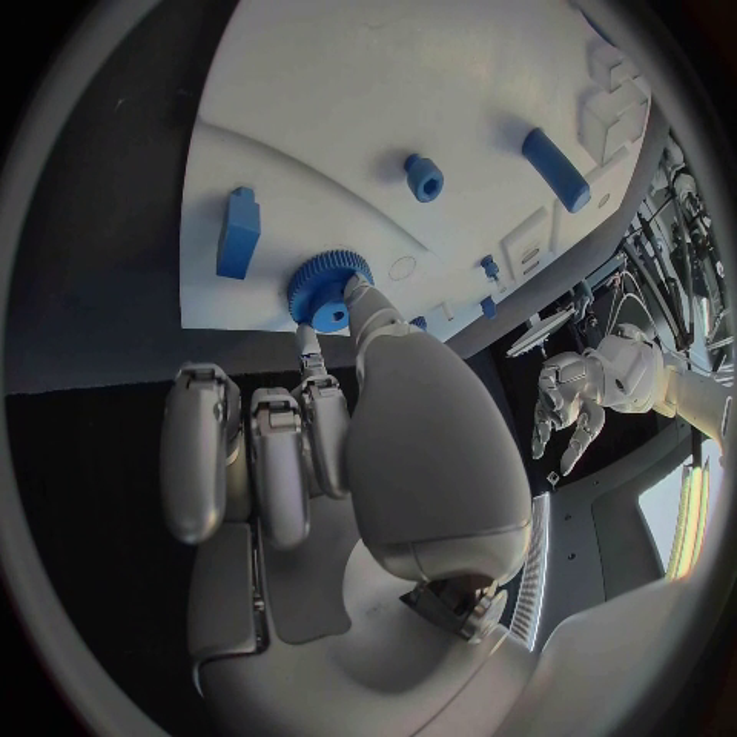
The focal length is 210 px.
Give an estimate of the overall length of the blue block at x=241, y=229. Report lengths in centimeters.

3.0 centimetres

Who's closer to the camera, the blue block at x=241, y=229 or the blue gear at x=315, y=287?

the blue block

what is distance between the blue block at x=241, y=229 and the blue gear at x=315, y=287
Report lengths in centimeters.

6.7 centimetres

